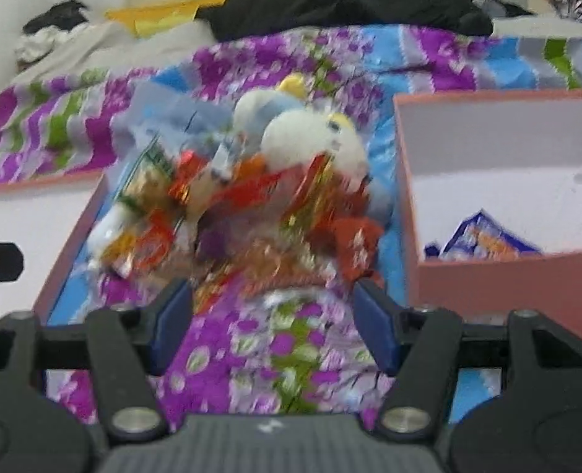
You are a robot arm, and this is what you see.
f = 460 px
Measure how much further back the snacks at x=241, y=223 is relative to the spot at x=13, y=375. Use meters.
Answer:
Around 0.434 meters deeper.
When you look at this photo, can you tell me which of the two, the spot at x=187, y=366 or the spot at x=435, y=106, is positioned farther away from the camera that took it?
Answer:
It's the spot at x=435, y=106.
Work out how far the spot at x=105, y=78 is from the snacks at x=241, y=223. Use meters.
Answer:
~0.576 meters
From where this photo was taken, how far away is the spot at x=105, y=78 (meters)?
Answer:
Maybe 0.857 meters.
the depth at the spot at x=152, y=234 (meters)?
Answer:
Its depth is about 0.530 meters.
